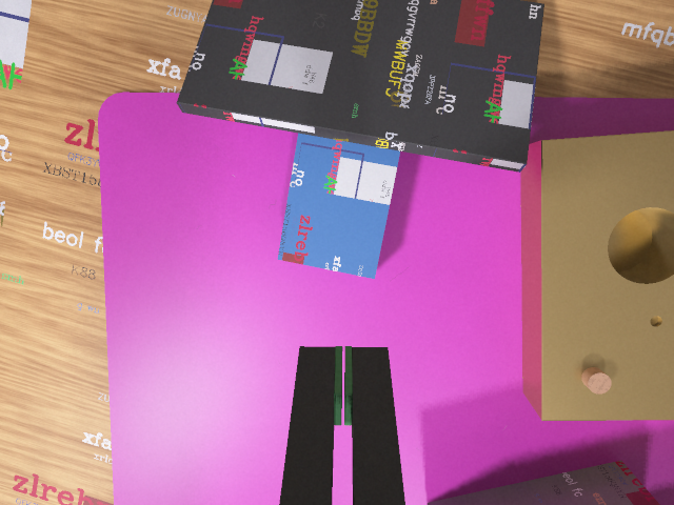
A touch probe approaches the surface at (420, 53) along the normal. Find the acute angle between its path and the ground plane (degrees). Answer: 66
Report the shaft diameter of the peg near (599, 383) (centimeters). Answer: 1
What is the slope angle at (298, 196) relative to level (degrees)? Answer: 0
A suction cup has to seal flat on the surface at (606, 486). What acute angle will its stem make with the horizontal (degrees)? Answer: 0
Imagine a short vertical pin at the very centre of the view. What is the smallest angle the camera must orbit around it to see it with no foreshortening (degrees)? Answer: 80
